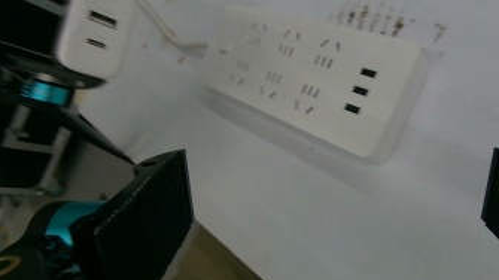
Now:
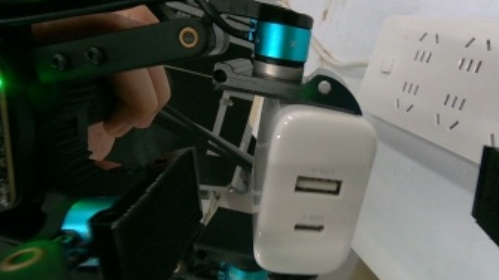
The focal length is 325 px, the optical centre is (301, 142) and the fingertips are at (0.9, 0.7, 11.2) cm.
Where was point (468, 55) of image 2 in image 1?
[285, 43]
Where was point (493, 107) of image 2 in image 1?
[298, 82]
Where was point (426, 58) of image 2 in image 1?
[256, 43]
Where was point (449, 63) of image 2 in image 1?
[272, 48]
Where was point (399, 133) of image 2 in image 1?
[231, 103]
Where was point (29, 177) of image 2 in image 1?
out of view
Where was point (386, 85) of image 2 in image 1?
[223, 62]
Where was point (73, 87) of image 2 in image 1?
out of view
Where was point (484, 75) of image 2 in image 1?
[294, 58]
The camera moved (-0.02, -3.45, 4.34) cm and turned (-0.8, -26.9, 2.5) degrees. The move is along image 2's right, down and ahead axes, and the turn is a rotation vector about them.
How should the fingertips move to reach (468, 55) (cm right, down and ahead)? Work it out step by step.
Match in image 1: (285, 43)
Lens distortion: small
Without the rotation = (285, 43) rotated by (0.8, 26.9, -2.5) degrees = (441, 26)
Shift in y = 26 - 55 = -29 px
Pixels from centre = 26 - 142 = -116 px
Depth = (focal length * move down - pixels from centre * move ahead) / shift = (325 * (-3.45) - (-116) * 4.34) / (-29) = (-1121.25 - (-503.44)) / (-29) = -617.81 / (-29) = 21.3 cm
Right of the camera = (x - centre x) * depth / focal length = (468 - 301) * 21.3 / 325 = 10.9 cm
Down from the camera = (y - centre y) * depth / focal length = (55 - 142) * 21.3 / 325 = -5.7 cm
From the fingertips = (right, down, depth) - fingertips = (10.9, -5.7, 21.3) - (0.9, 0.7, 11.2) = (10.0, -6.4, 10.1) cm
If I closed now, would that point be between the fingertips? no
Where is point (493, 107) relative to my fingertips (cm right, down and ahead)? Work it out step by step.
Match in image 1: (298, 82)
Lens distortion: small
Without the rotation = (298, 82) rotated by (0.8, 26.9, -2.5) degrees = (459, 67)
Shift in y = 67 - 107 = -40 px
Pixels from centre = 67 - 142 = -75 px
Depth = (focal length * move down - pixels from centre * move ahead) / shift = (325 * (-3.45) - (-75) * 4.34) / (-40) = (-1121.25 - (-325.5)) / (-40) = -795.75 / (-40) = 19.9 cm
Right of the camera ≈ 11.9 cm
Down from the camera ≈ -2.1 cm
From the fingertips = (right, down, depth) - fingertips = (11.9, -2.1, 19.9) - (0.9, 0.7, 11.2) = (11.0, -2.8, 8.7) cm
If I closed now, would that point be between the fingertips? no
